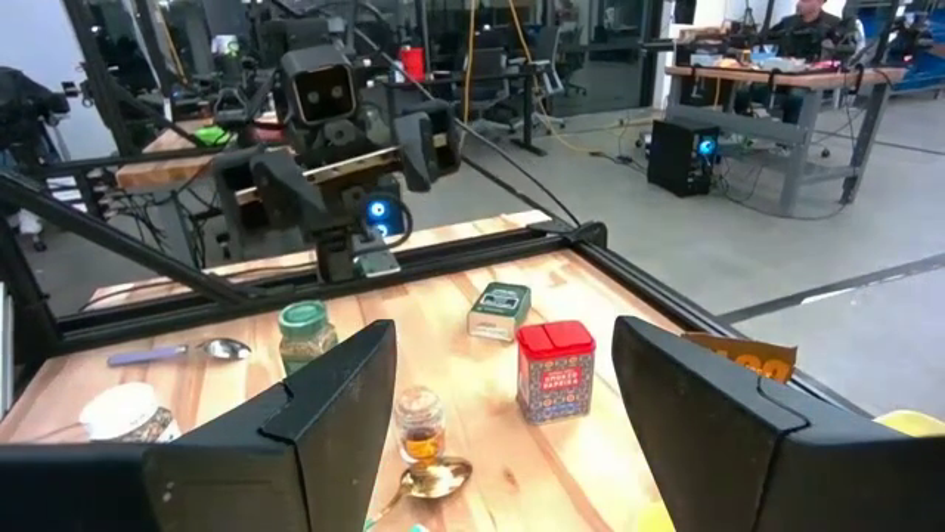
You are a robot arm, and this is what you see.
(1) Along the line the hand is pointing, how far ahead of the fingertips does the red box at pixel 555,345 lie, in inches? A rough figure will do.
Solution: ~11 inches
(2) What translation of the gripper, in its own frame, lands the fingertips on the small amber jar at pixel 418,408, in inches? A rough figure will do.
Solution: left by 2 inches, down by 8 inches, forward by 9 inches
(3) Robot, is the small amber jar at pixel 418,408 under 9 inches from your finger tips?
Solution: nope
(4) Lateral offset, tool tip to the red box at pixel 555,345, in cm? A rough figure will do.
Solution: right by 6 centimetres
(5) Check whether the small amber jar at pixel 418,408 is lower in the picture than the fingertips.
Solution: yep
